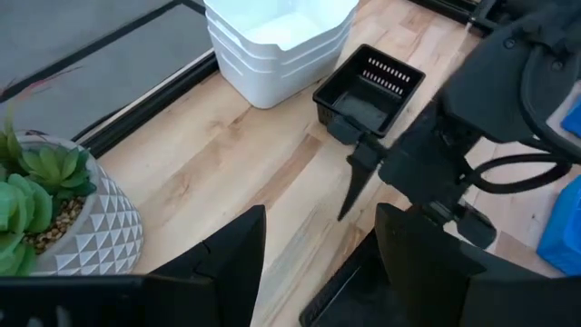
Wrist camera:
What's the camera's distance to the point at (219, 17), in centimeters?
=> 37.5 centimeters
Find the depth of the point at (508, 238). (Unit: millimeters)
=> 385 millimeters
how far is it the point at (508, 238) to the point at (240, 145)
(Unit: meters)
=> 0.383 meters
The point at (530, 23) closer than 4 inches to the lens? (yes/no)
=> No
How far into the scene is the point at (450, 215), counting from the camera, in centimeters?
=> 22.9 centimeters
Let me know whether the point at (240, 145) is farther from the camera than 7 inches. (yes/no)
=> Yes
